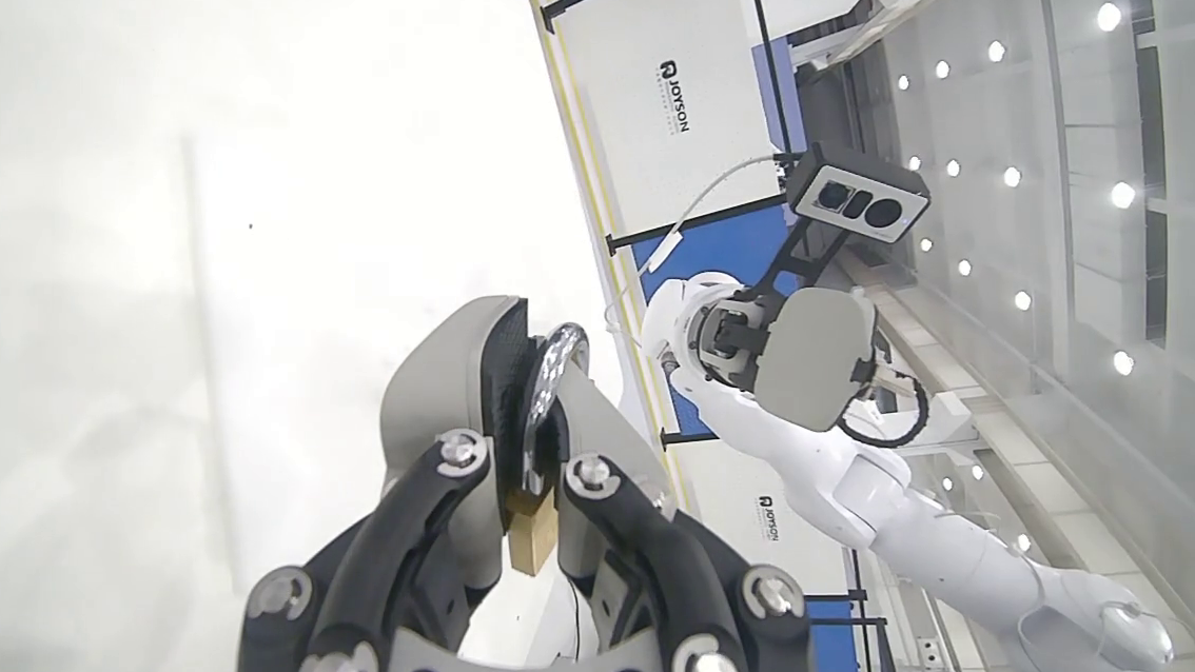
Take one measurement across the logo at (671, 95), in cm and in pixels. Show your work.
Physical size ≈ 39.3 cm
Edges: (665, 61), (679, 133)
Size in pixels = √((679 - 665)² + (133 - 61)²) = 73 px
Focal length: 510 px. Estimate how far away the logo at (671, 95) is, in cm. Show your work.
Distance = focal length · physical size / size in pixels = 510 · 39.3 / 73 = 274.6 cm
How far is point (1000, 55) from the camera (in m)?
5.524
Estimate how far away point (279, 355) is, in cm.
23.6
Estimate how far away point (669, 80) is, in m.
2.812
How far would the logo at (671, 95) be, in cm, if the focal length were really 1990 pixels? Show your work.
Distance = focal length · physical size / size in pixels = 1990 · 39.3 / 73 = 1071.3 cm
